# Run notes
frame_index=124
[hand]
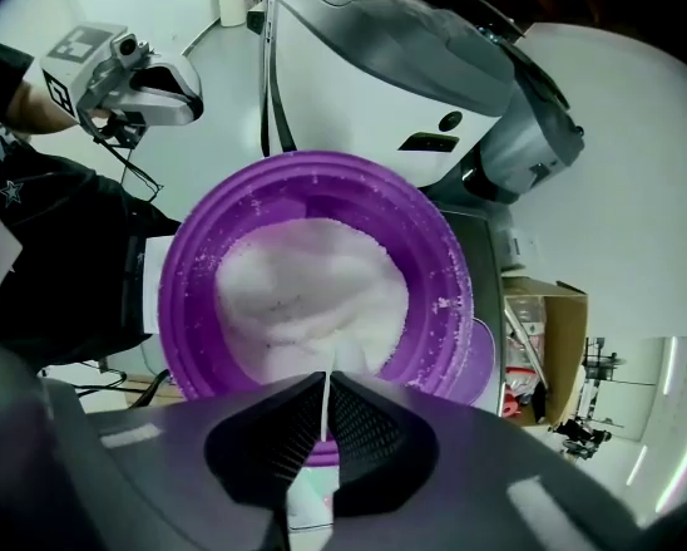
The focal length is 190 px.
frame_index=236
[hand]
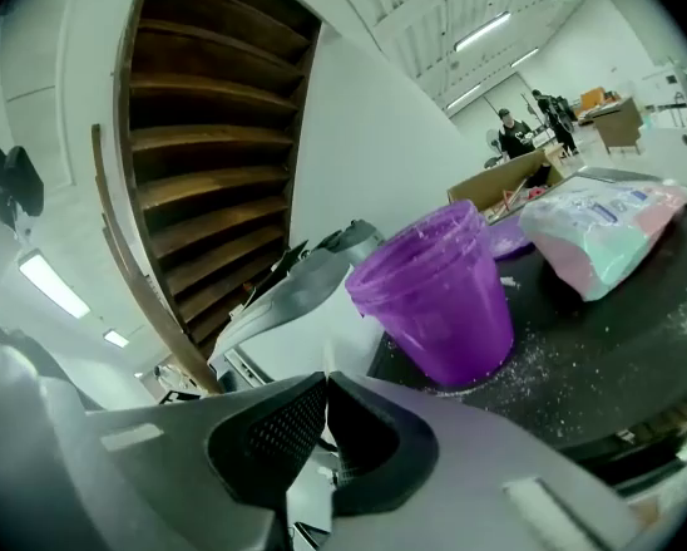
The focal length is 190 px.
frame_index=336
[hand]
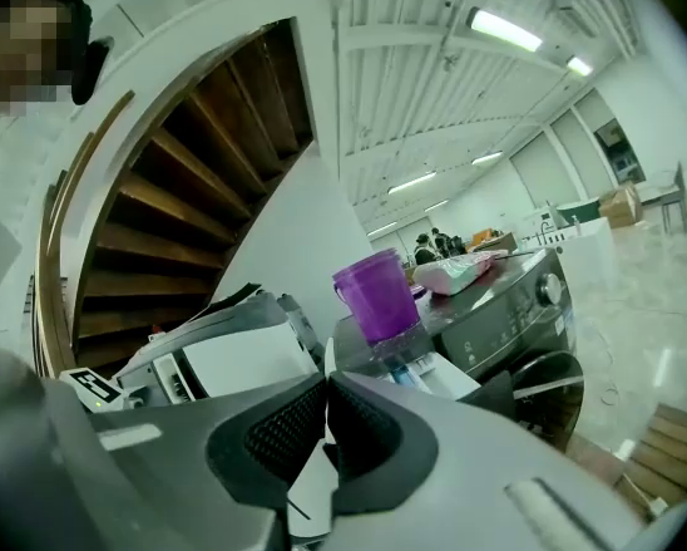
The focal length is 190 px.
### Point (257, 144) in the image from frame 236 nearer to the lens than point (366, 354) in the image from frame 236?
No.

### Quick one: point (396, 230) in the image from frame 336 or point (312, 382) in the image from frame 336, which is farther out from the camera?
point (396, 230) in the image from frame 336

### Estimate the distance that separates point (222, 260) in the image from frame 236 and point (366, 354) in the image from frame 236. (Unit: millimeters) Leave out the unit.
1281

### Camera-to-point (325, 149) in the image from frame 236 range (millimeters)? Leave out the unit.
1357

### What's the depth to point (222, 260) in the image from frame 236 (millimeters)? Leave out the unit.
1266

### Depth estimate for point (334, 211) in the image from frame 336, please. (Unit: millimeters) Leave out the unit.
1834

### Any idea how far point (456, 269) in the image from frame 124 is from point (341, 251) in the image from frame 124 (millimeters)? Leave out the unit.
86

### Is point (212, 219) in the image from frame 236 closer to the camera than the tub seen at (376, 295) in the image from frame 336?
No.

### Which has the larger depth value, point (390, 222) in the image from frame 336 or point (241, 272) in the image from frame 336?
point (390, 222) in the image from frame 336

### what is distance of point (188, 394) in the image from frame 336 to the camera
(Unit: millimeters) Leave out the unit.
353

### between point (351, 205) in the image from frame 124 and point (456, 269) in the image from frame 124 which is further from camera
point (351, 205) in the image from frame 124

